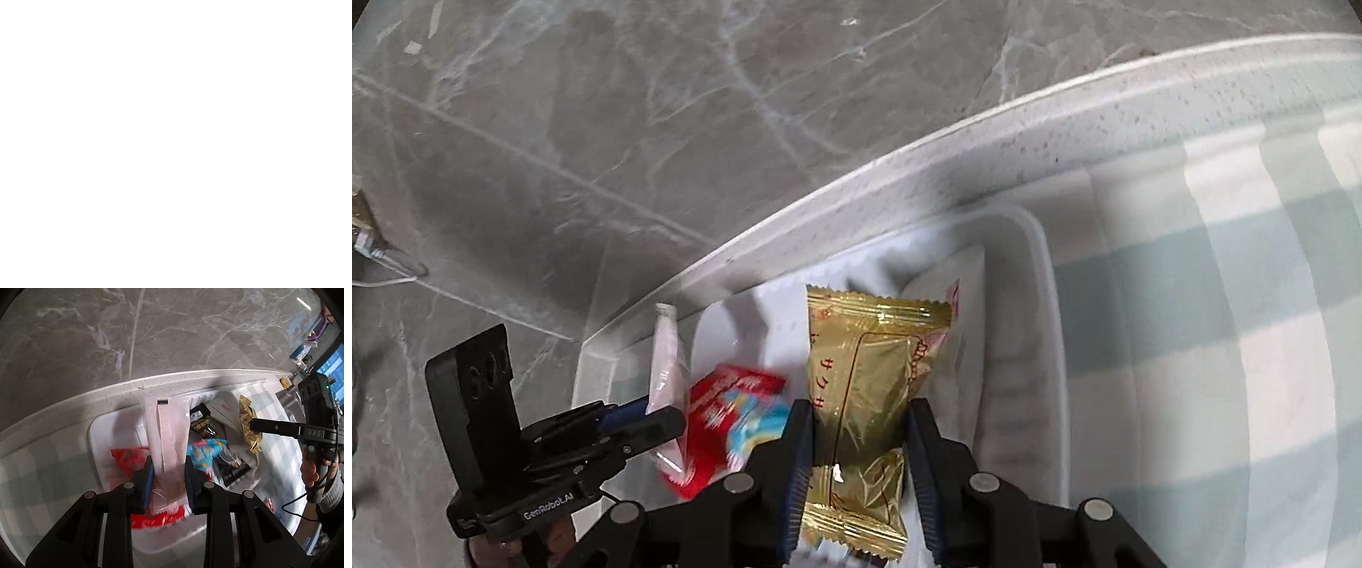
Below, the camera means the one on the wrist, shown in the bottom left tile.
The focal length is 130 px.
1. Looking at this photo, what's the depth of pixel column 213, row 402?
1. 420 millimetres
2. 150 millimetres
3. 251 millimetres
3
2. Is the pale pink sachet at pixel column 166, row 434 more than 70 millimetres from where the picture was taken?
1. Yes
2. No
1
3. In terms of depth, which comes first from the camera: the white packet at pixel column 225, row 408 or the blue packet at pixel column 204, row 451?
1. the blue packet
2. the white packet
1
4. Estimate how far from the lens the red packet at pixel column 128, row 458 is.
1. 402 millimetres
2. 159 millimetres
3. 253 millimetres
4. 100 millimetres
2
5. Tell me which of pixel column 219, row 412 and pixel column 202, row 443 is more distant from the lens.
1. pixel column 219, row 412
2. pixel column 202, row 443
1
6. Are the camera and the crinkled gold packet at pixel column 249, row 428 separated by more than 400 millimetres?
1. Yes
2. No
2
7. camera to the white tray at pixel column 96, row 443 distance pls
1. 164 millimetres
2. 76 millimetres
1
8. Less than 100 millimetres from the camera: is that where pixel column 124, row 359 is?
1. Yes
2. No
2
